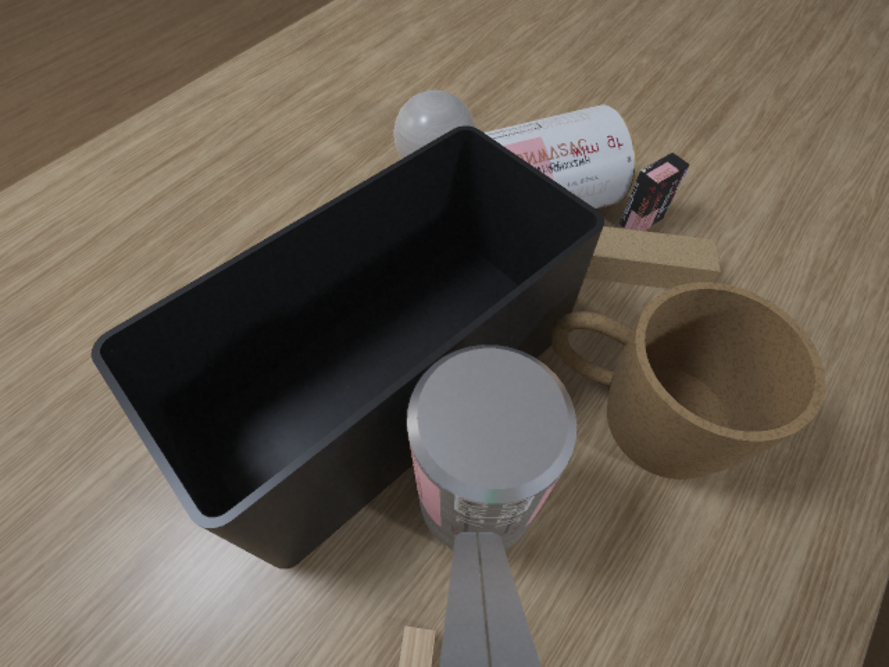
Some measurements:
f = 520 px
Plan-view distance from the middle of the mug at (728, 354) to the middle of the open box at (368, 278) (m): 0.180m
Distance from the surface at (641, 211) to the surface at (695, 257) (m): 0.054m
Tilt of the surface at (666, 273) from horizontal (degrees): 90°
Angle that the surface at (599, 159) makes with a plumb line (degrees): 43°
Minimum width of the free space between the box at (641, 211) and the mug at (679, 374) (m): 0.110m
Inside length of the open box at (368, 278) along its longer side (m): 0.232m
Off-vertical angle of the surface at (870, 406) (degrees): 90°
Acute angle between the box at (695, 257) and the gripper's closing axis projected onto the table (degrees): 10°
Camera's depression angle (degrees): 58°
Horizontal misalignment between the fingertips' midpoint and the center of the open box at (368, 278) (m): 0.139m
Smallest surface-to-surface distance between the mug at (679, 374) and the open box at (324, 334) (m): 0.006m
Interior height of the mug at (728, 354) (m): 0.077m
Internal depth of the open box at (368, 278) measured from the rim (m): 0.101m
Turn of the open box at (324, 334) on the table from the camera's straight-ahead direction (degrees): 48°
